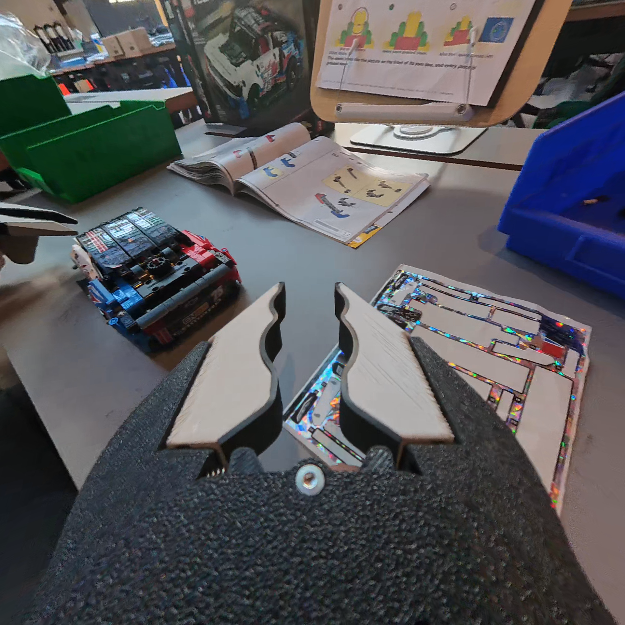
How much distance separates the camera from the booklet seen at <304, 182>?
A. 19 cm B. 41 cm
B. 41 cm
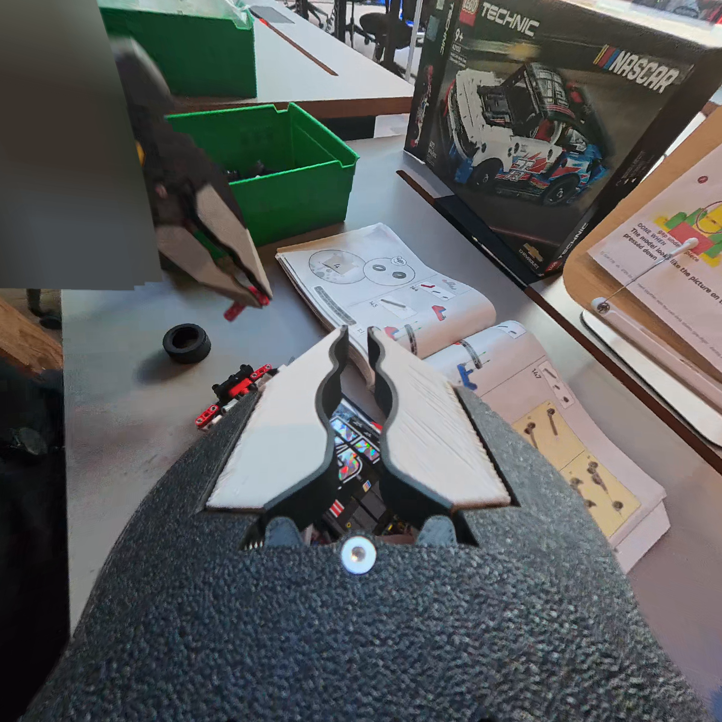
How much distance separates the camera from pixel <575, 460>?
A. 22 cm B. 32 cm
B. 32 cm
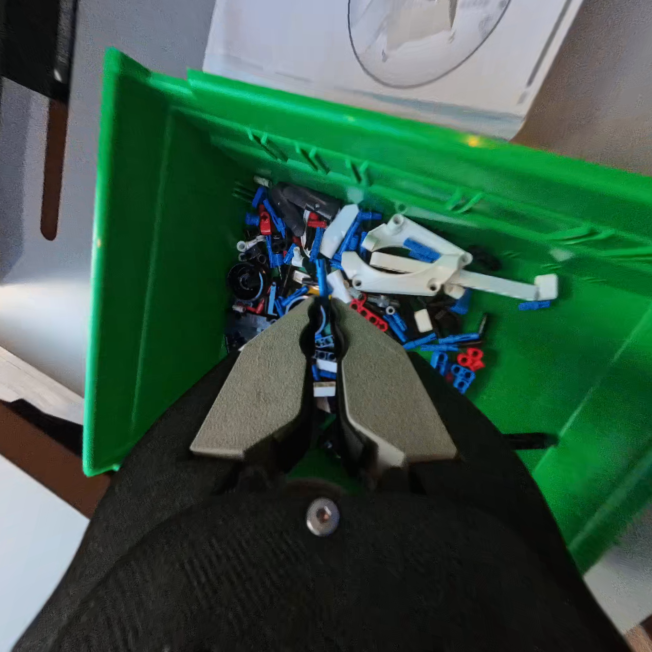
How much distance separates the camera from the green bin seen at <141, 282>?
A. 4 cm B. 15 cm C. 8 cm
B. 15 cm
